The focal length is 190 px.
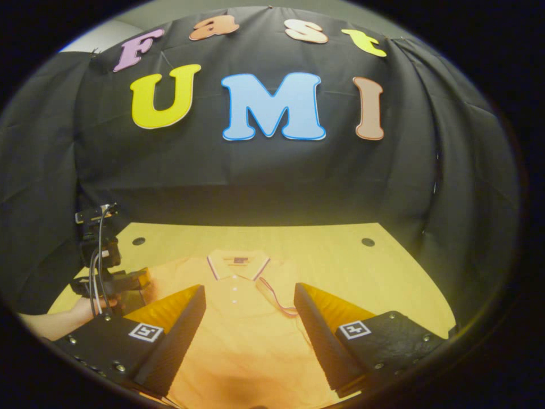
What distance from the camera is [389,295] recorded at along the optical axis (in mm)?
349

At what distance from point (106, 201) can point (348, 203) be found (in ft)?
3.623

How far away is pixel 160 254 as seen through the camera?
471 mm

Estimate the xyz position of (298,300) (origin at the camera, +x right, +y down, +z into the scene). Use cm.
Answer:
(2.5, 9.2, 13.3)

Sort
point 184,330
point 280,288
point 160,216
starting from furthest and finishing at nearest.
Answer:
point 160,216, point 280,288, point 184,330

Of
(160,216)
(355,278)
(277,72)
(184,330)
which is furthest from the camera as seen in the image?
(160,216)

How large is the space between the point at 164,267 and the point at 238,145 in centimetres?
49.7

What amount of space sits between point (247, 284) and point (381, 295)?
0.357 metres

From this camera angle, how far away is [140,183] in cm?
59.5

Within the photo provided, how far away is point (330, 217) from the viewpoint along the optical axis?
702 mm

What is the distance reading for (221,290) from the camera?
0.378 meters

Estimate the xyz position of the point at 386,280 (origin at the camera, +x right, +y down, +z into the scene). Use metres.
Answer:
(0.336, 0.238, 0.399)

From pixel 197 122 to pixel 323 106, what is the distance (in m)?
0.447

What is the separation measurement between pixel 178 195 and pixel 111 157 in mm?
403

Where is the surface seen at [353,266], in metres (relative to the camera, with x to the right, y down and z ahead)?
(0.244, 0.201, 0.471)

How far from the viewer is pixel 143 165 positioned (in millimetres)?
569

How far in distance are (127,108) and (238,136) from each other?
521mm

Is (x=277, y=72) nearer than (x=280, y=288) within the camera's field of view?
No

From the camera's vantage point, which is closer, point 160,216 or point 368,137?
point 368,137

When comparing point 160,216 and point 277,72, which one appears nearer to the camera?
point 277,72

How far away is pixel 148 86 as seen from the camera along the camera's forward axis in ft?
1.444

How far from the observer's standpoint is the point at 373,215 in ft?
2.325

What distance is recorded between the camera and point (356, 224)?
0.691 meters
